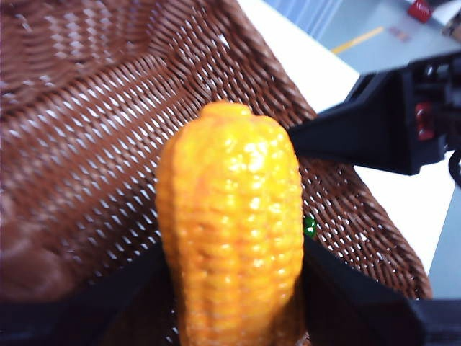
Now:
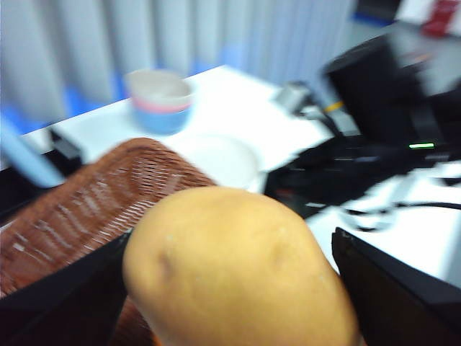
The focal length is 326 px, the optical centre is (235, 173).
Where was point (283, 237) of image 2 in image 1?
moved
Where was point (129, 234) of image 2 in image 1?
on the gripper
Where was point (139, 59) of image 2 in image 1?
out of view
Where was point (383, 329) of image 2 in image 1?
on the gripper
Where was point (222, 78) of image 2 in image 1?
out of view
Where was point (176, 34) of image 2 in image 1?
out of view
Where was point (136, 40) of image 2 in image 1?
out of view
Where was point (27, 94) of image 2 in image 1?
out of view
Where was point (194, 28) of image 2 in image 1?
out of view
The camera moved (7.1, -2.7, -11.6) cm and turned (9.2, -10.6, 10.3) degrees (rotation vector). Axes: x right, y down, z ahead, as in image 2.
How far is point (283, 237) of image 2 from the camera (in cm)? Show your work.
Match in image 1: it moved, so can't triangulate
Depth by eye: about 9.7 cm
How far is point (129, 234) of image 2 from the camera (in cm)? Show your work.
Match in image 1: it moves with the camera, so can't triangulate
Depth by eye: about 12.5 cm
